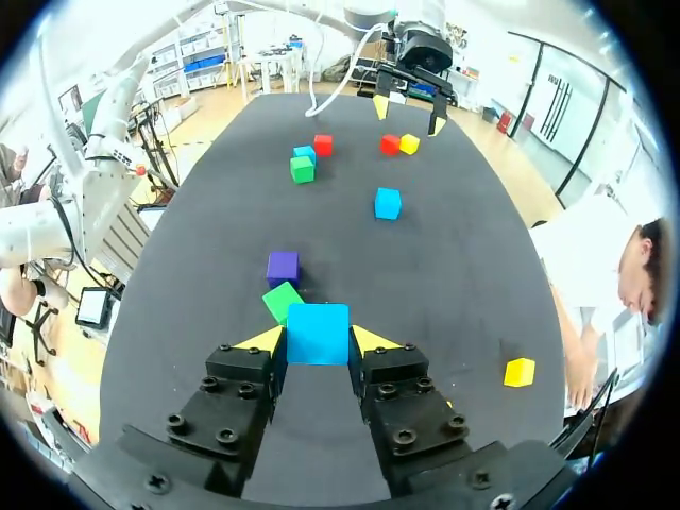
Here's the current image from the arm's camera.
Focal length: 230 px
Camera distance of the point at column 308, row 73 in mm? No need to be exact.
3070 mm
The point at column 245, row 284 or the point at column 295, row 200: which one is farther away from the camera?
The point at column 295, row 200
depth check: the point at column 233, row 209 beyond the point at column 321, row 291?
Yes
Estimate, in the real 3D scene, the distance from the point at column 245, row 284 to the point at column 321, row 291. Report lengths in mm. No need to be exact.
84 mm
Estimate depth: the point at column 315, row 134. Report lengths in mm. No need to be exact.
435 mm
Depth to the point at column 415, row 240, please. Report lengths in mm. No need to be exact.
283 mm
